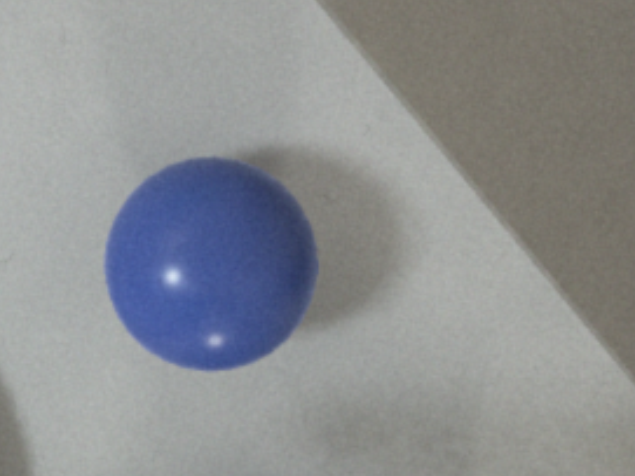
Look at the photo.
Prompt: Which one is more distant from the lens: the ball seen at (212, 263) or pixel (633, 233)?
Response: Pixel (633, 233) is farther.

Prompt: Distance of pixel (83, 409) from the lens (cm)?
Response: Pixel (83, 409) sits about 22.1 cm away.

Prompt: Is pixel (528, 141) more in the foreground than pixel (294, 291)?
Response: no

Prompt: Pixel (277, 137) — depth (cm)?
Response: 20.9 cm or so.

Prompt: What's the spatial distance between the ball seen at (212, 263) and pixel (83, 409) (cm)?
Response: It comes to 9.8 cm.

